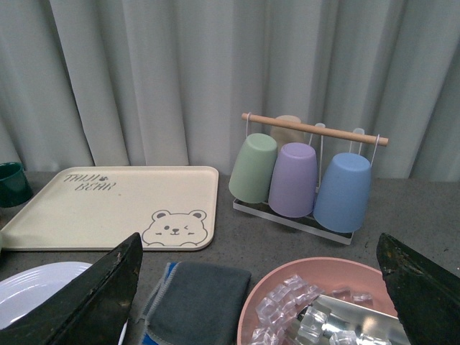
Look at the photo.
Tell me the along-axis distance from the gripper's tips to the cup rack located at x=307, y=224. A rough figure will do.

13in

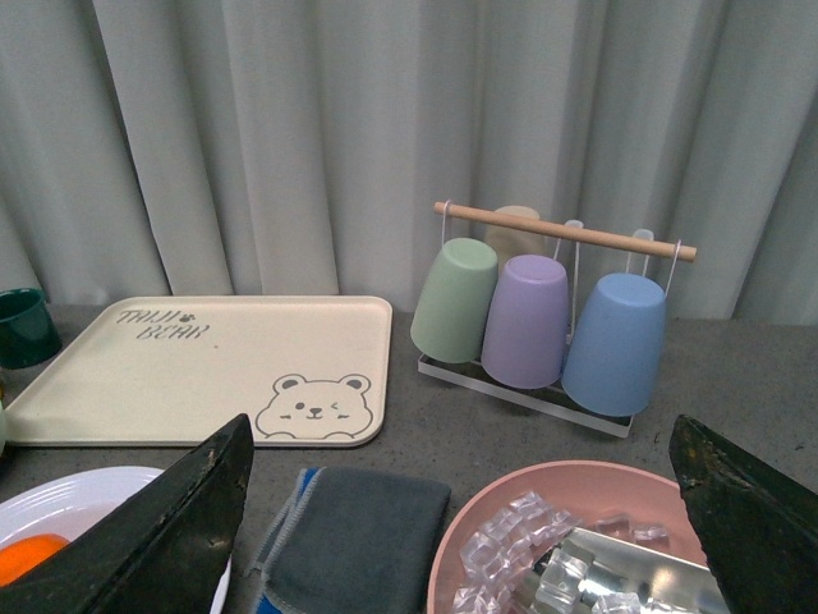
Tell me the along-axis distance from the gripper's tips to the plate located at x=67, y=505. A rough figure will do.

8in

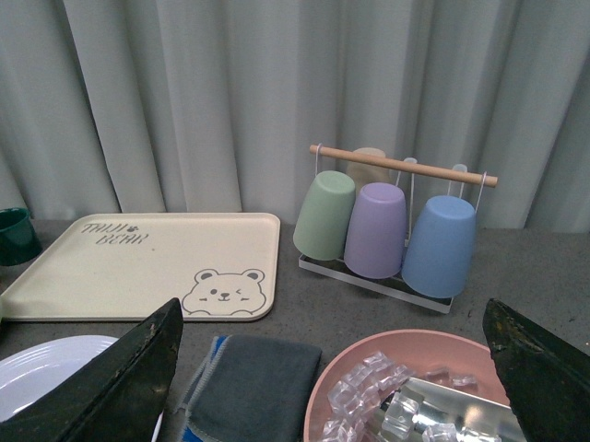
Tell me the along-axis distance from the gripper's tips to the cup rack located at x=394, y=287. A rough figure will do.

13in

